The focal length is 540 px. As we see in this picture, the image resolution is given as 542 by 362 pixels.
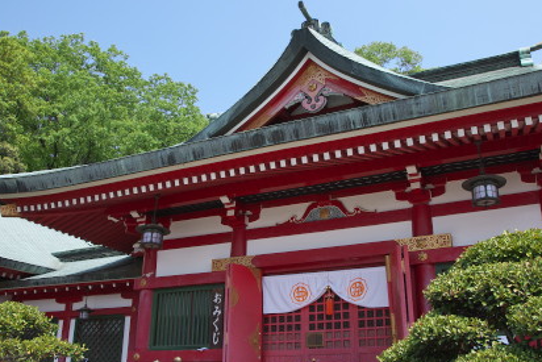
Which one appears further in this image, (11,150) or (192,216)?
(11,150)

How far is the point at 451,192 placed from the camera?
28.2 feet

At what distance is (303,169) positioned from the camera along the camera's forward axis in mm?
8872

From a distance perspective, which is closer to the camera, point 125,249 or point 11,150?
point 125,249

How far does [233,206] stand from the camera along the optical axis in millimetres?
10017

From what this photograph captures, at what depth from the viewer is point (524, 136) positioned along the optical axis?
7.63 meters

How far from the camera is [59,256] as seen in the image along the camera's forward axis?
16.8m

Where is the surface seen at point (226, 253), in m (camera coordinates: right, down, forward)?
(-0.83, 1.38, 10.25)

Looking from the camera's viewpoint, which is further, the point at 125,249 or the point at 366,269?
the point at 125,249

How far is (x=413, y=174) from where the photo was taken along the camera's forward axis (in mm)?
8474

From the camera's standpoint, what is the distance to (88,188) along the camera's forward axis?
10005 millimetres

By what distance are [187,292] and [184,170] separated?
8.47 ft

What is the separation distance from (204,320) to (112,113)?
19.1 meters

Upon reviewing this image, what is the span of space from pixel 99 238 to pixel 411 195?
7.81 metres

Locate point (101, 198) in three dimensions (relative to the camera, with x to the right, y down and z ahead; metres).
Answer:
(-3.06, 0.32, 10.04)

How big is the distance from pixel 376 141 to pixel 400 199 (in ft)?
5.29

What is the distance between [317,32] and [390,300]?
17.9 ft

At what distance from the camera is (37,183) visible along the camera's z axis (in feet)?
33.4

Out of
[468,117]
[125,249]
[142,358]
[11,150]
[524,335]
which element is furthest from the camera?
[11,150]

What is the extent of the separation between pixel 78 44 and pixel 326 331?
2704 cm

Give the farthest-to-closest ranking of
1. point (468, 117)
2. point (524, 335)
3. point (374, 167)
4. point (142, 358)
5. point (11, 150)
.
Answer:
point (11, 150) > point (142, 358) > point (374, 167) > point (468, 117) > point (524, 335)

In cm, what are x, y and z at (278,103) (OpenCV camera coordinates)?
(15, -149, 1036)

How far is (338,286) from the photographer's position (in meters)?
9.14
